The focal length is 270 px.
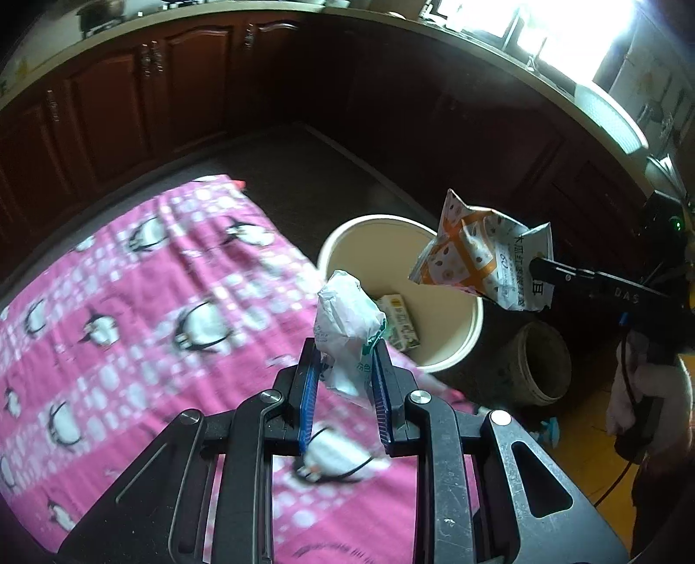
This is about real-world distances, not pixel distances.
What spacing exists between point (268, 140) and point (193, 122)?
0.46 meters

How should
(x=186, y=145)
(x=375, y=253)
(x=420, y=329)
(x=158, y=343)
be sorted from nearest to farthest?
(x=158, y=343) < (x=375, y=253) < (x=420, y=329) < (x=186, y=145)

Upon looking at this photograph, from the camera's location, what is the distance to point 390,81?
0.85m

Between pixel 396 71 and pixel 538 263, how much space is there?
103.2 cm

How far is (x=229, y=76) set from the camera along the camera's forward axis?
0.82m

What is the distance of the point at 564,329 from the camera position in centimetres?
81.8

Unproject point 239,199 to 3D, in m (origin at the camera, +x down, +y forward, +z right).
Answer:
(-0.101, 0.289, -0.123)

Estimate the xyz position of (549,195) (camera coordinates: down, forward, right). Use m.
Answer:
(-0.298, 0.669, 0.690)

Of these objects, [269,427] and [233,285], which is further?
[233,285]

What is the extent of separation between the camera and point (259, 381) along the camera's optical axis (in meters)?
0.19

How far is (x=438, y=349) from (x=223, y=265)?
1.291 feet

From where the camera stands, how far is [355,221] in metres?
0.41

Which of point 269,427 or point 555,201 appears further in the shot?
point 555,201

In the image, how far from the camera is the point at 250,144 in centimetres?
121.9

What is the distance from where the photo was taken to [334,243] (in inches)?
15.08

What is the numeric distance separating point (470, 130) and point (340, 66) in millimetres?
685

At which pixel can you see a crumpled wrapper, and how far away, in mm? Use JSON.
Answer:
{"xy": [347, 321], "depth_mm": 104}

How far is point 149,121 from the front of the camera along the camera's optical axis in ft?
2.36
